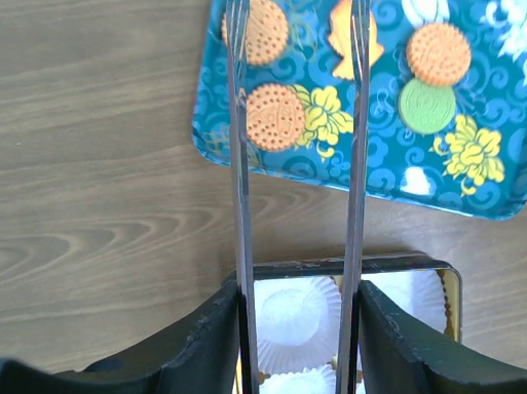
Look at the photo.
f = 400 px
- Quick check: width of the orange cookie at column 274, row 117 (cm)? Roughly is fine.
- around 4 cm
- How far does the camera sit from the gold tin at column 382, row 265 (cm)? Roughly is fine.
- around 28 cm
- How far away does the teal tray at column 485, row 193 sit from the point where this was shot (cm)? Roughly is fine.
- around 33 cm
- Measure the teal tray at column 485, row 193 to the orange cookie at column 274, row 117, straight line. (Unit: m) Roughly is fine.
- around 0.18 m
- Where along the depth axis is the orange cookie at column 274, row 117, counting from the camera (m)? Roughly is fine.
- around 0.30 m
